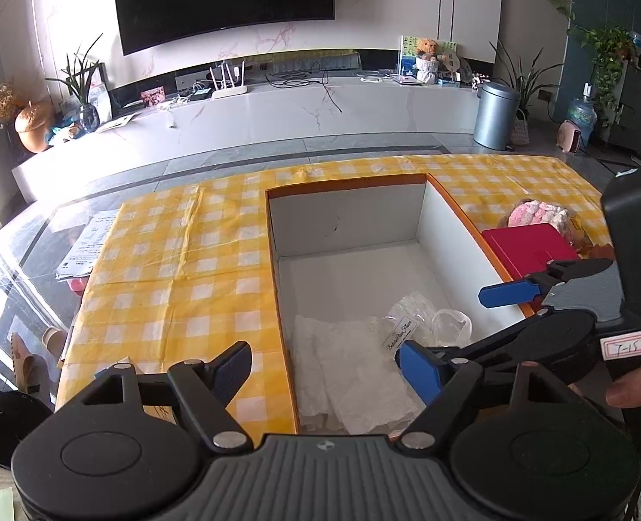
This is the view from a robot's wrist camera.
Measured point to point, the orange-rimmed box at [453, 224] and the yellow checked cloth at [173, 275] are 0.37 m apart.
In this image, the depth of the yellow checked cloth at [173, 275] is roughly 0.42 m.
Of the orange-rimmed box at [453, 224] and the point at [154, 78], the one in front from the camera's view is the orange-rimmed box at [453, 224].
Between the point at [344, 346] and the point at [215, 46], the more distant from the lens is the point at [215, 46].
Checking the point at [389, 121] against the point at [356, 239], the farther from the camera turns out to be the point at [389, 121].
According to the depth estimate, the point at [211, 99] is 1.46 m from the camera.
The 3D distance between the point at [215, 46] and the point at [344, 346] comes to 1.83 m.
